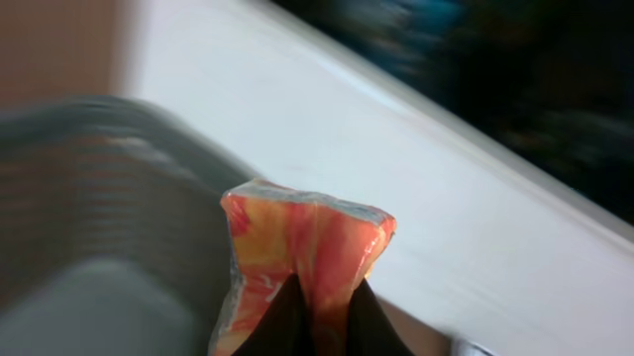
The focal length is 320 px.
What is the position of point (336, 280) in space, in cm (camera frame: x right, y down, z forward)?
(0.4, 2.6, 8.2)

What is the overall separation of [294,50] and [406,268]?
1.450ft

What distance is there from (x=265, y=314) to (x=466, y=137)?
1.579 ft

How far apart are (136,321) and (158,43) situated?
435mm

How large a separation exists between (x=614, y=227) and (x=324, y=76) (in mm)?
500

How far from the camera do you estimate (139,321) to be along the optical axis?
0.420m

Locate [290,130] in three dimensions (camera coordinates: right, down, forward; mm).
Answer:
(-49, -83, 547)

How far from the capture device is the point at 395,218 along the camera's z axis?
56.9 cm

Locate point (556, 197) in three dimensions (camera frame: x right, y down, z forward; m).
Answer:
(0.357, 0.028, 0.482)

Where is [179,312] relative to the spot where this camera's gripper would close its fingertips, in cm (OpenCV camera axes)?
(-19.4, 15.3, 34.8)

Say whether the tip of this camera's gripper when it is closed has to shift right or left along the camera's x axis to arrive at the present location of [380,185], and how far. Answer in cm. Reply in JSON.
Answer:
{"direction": "right", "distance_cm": 10.5}

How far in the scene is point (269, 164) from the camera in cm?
59.1

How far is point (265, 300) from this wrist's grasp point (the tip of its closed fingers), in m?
0.030

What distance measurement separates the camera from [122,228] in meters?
0.428

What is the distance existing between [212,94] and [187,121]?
80mm

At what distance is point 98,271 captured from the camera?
43.8cm

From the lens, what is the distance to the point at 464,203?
524 millimetres

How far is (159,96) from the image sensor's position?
1.911 feet

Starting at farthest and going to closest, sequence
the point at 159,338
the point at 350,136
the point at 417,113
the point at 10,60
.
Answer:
1. the point at 10,60
2. the point at 350,136
3. the point at 417,113
4. the point at 159,338

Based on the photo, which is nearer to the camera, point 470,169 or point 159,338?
point 159,338

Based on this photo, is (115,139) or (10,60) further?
(10,60)

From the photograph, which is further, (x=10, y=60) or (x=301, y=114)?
(x=10, y=60)

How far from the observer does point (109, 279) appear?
43.8cm

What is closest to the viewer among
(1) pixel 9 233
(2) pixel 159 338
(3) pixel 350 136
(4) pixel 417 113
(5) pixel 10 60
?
(1) pixel 9 233

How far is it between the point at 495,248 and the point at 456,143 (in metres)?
0.207

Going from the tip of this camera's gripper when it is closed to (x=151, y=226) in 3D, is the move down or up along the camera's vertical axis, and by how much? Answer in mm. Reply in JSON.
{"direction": "down", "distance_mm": 32}

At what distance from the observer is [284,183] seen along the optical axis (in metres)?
0.601
